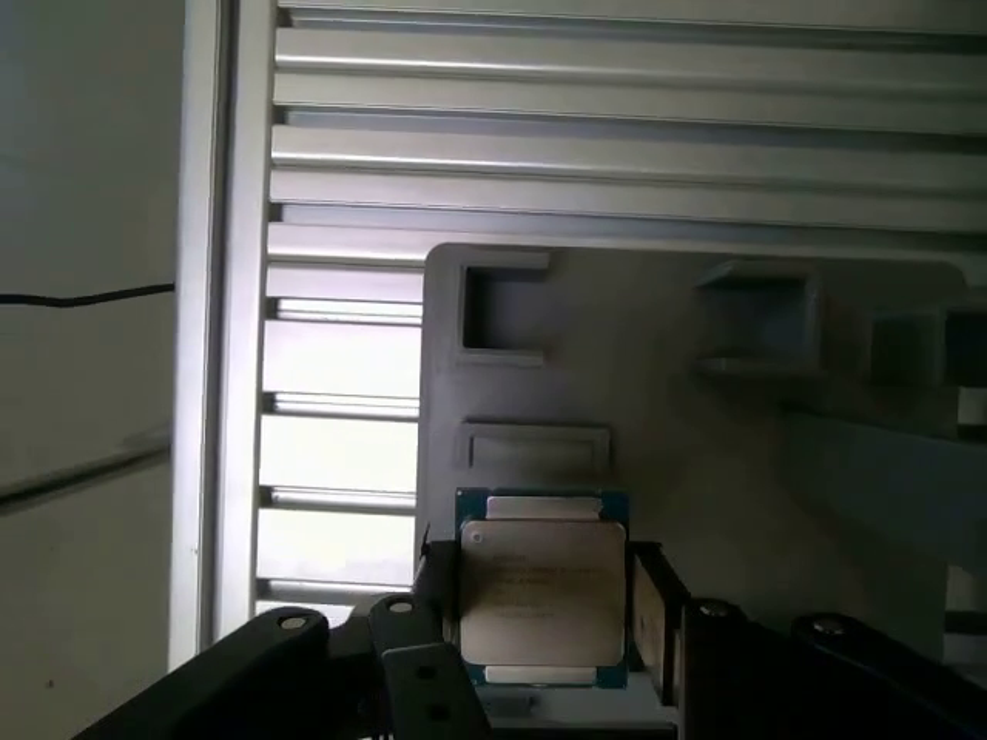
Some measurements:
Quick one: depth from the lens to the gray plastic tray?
244mm
